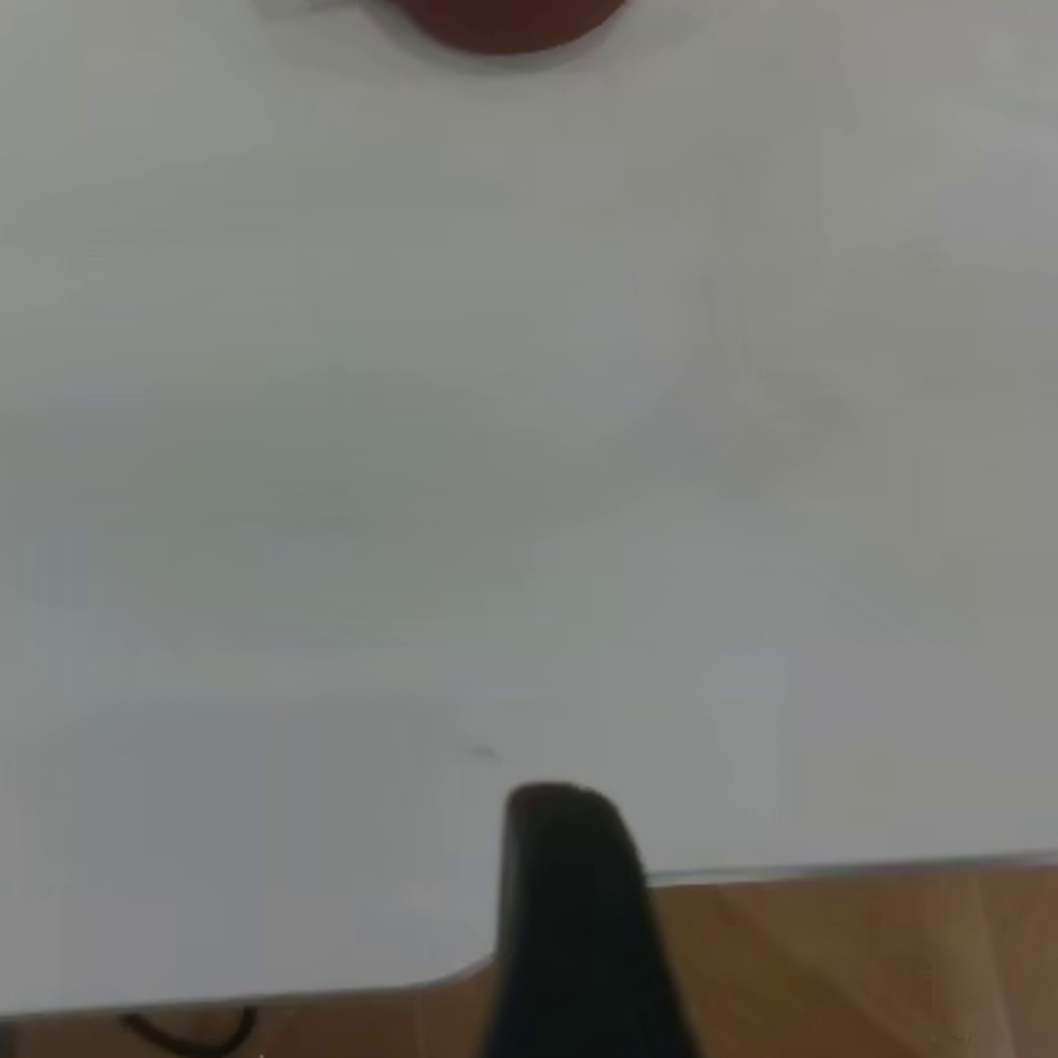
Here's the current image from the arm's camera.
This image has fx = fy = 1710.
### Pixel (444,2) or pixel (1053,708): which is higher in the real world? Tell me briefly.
It's pixel (444,2).

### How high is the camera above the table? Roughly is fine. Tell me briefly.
It's 47 centimetres up.

